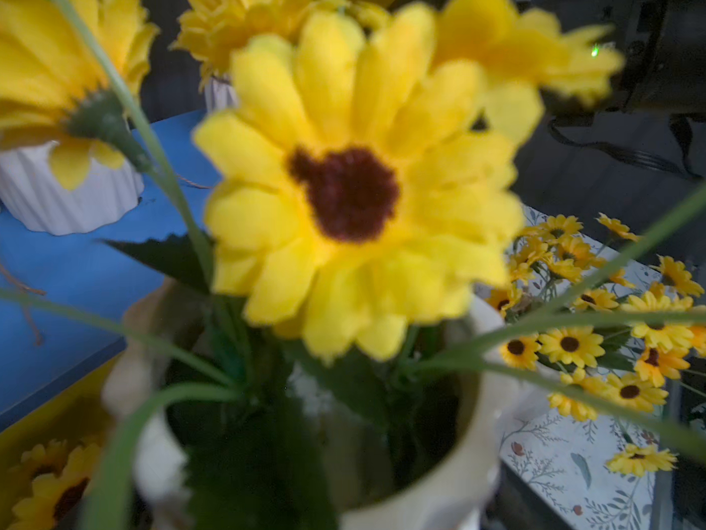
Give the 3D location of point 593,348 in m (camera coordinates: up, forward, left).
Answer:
(-0.058, 0.278, -0.176)

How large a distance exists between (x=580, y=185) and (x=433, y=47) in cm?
68.8

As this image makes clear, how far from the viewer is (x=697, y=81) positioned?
171 millimetres

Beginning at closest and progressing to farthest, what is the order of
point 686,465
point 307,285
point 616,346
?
1. point 307,285
2. point 616,346
3. point 686,465

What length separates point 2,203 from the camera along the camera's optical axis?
0.718ft

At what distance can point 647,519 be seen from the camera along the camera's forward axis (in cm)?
32.9

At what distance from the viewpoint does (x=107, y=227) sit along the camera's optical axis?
22.6 cm

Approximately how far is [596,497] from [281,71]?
42.0 cm

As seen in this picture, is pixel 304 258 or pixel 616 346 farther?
pixel 616 346

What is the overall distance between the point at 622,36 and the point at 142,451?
0.774ft

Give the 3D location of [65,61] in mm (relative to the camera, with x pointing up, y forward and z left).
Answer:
(41, 65, 62)

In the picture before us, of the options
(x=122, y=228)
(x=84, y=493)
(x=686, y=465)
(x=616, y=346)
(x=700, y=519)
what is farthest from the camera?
(x=686, y=465)

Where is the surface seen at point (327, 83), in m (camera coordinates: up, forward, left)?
(0.029, 0.059, 0.005)

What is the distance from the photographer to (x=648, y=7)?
0.168m

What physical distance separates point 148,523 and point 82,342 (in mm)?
145

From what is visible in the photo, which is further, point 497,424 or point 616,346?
point 616,346

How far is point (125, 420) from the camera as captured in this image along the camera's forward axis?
2.24 inches

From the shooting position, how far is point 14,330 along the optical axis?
0.167 m

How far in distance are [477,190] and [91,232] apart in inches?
10.36

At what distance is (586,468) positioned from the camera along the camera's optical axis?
346 mm

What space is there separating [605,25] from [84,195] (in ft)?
1.003

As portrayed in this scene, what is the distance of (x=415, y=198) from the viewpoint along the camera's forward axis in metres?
0.065

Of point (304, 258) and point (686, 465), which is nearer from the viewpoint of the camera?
point (304, 258)
